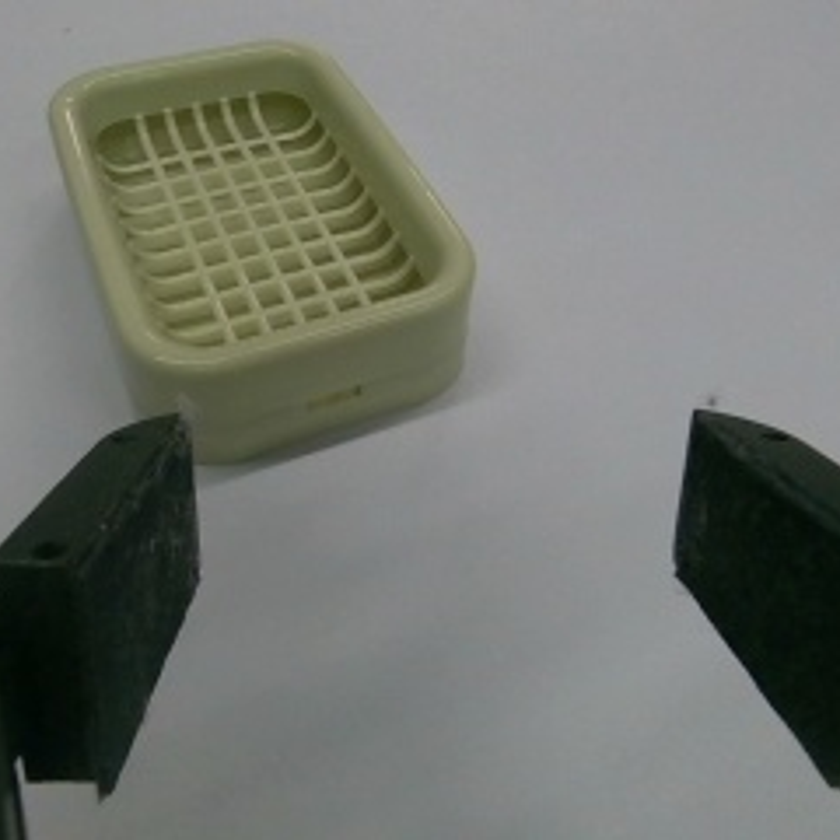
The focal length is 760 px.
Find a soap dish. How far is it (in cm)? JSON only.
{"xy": [264, 236], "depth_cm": 20.5}
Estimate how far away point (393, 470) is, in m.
0.182
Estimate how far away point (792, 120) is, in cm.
27.7
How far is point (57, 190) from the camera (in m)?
0.238
